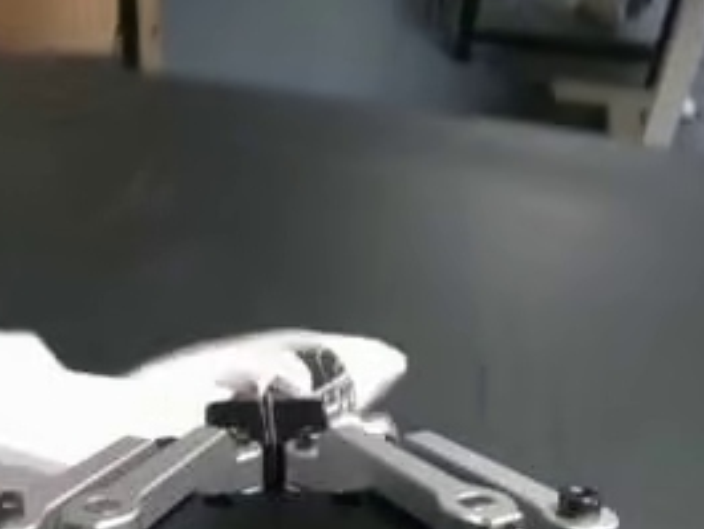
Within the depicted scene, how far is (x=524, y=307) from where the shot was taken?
392 mm

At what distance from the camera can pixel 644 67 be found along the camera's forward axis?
2.454 m

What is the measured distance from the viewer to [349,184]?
0.453 m

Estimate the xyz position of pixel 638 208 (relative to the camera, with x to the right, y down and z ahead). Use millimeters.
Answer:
(138, -28, 455)

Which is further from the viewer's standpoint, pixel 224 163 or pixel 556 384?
pixel 224 163

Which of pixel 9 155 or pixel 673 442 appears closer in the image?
pixel 673 442

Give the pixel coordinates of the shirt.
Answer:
(296,378)

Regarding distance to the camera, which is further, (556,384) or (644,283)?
(644,283)

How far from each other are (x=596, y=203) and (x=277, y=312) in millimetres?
179

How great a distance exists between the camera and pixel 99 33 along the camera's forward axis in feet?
6.637

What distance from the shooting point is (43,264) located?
38.7cm

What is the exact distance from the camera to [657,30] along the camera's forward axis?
2.656m

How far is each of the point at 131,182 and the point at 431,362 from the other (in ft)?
0.600

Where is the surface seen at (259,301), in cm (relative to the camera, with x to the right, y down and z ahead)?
(-4.2, 1.6, 38.0)

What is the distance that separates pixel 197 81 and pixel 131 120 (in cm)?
6.0

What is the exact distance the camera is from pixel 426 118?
50.9 cm

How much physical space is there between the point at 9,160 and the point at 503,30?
2.186 m

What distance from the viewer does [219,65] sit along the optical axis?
7.653 feet
